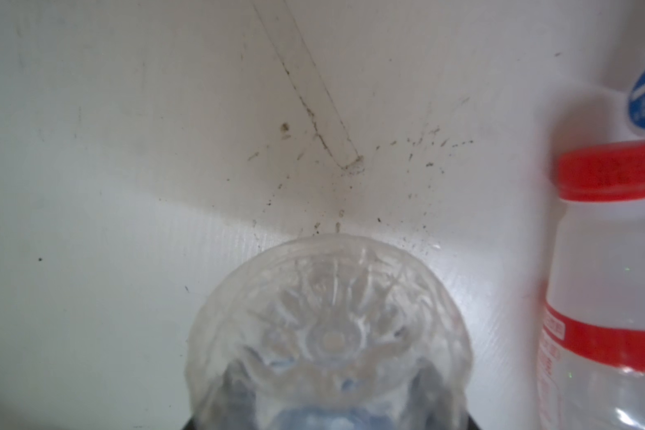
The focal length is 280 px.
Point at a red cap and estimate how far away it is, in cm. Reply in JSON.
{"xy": [616, 172], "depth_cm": 9.4}
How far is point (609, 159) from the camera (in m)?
0.094
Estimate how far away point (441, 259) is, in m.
0.136
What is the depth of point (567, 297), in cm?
11.1
